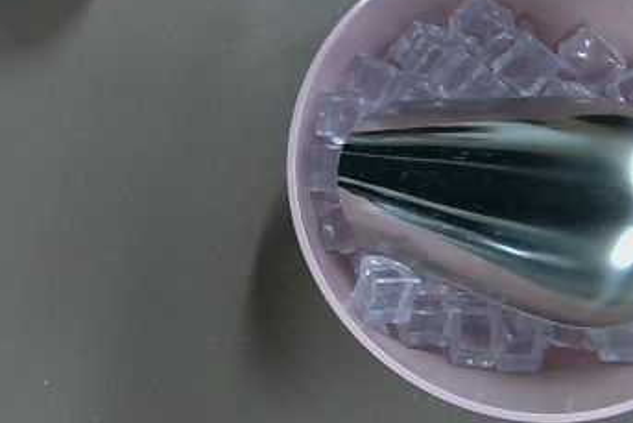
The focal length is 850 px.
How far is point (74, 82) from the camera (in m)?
0.461
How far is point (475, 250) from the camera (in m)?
0.347
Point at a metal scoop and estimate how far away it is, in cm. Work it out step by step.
Position in the image: (574, 213)
Edge pixels: (577, 324), (587, 104)
Apparent size = √((587 − 577)² + (324 − 104)²) = 220 px
Real size ≈ 8.8 cm
Distance from the camera = focal length × real size / apparent size = 850 × 8.8 / 220 = 34.0 cm
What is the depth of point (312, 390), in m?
0.428
